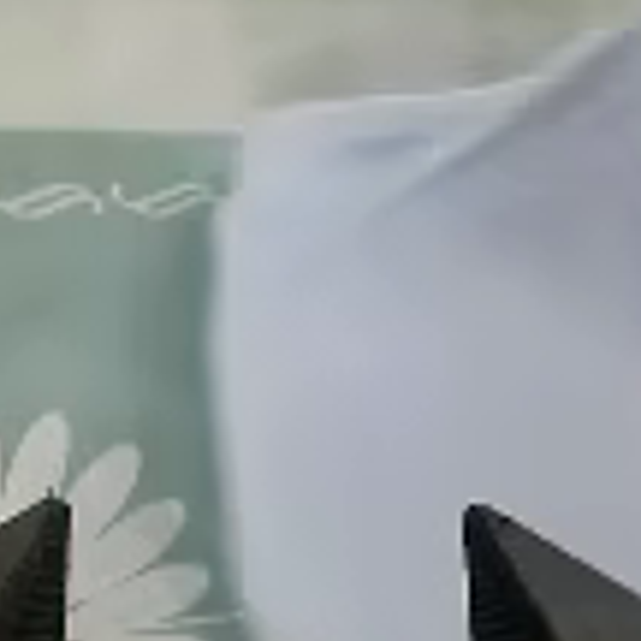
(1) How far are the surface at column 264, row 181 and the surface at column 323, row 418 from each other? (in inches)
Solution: About 2.6 inches
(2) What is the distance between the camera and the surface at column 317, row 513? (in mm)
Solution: About 386 millimetres
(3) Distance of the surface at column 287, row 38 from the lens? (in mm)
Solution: About 397 millimetres
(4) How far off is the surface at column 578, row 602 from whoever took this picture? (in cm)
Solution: About 9.9 centimetres
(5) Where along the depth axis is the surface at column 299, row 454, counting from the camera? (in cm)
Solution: About 38.6 centimetres
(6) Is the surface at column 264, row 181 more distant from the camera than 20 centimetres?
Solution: Yep
